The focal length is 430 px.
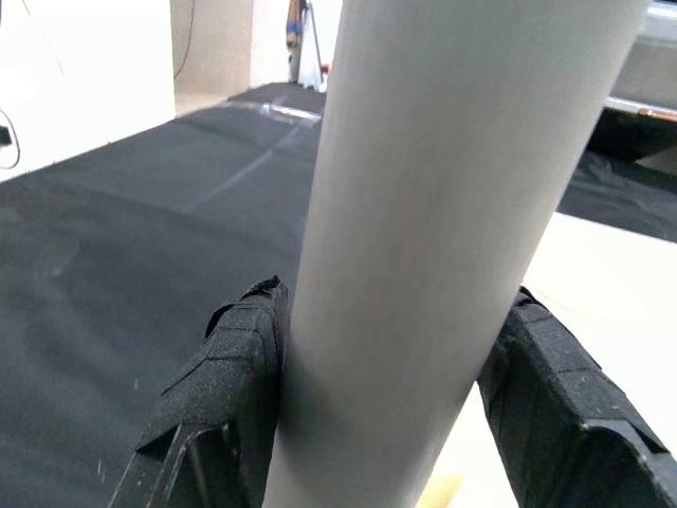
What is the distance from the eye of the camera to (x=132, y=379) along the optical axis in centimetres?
18.3

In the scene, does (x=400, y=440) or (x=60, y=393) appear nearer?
(x=400, y=440)

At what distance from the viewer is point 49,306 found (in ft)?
0.678

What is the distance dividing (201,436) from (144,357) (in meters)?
0.155

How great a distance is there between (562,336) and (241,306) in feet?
0.187

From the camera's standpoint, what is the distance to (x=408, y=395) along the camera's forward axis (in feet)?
0.225

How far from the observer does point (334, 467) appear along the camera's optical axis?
0.078m

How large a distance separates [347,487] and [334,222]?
0.167ft

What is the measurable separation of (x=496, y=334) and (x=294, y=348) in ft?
0.113

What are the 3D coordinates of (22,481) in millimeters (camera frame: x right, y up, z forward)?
(-106, -77, 143)

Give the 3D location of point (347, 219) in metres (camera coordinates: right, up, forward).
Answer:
(0.001, 0.004, 0.061)

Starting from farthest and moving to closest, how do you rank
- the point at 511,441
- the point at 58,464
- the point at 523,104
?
the point at 58,464, the point at 511,441, the point at 523,104

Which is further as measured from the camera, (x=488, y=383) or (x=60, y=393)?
(x=60, y=393)

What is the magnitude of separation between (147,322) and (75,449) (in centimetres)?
6.7

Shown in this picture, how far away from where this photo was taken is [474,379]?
0.076 meters

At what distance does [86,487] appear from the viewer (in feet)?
0.473

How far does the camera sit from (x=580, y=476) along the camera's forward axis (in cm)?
5.9

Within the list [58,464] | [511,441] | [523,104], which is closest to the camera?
[523,104]

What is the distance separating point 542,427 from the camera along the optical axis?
0.065 m

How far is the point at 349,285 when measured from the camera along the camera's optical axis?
63 millimetres

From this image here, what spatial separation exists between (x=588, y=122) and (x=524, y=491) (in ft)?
0.192

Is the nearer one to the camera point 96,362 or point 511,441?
point 511,441

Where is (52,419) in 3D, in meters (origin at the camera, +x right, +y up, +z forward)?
(-0.110, -0.065, 0.162)
